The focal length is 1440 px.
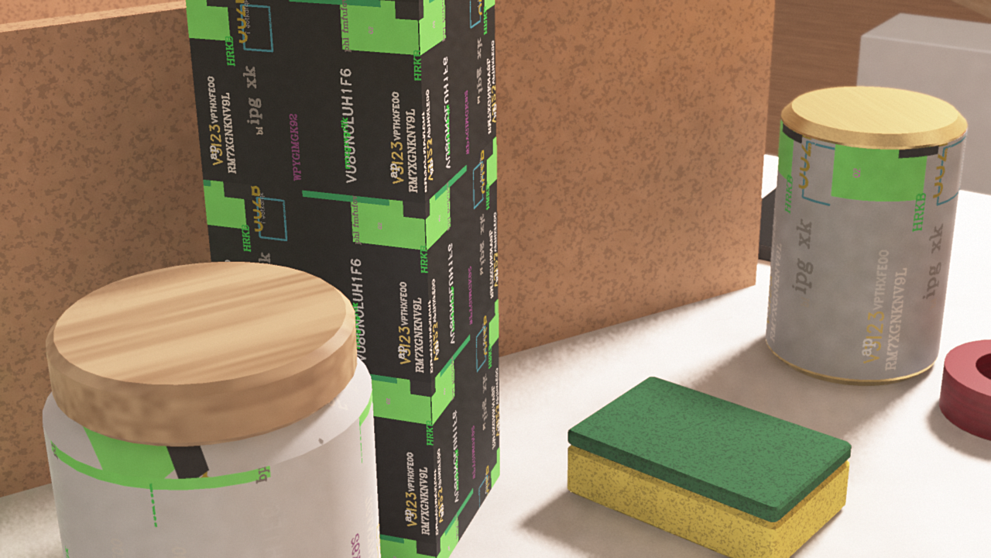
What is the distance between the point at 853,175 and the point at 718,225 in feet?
0.377

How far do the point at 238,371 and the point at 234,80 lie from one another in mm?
147

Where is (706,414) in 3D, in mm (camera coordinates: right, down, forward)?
(77, 49, 525)

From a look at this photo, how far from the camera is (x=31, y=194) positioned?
0.495 meters

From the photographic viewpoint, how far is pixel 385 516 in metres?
0.476

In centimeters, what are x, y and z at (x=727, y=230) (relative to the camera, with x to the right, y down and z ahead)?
(10.9, -2.3, 67.4)

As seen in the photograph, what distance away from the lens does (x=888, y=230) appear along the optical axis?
1.863 ft

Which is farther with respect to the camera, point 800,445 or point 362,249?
point 800,445

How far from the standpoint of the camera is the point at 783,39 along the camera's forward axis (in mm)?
4243

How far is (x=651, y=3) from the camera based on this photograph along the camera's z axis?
60.6cm

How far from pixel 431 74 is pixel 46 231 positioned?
16.8cm

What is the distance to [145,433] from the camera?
30.6 centimetres

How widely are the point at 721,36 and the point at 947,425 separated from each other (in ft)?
0.634

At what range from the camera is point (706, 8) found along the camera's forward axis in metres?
0.622

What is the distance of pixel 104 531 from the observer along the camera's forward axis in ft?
1.042

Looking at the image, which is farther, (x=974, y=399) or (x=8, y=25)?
(x=974, y=399)

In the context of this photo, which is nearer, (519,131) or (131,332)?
(131,332)

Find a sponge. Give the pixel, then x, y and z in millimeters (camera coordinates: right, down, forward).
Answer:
[709, 470], at (73, 65, 489)
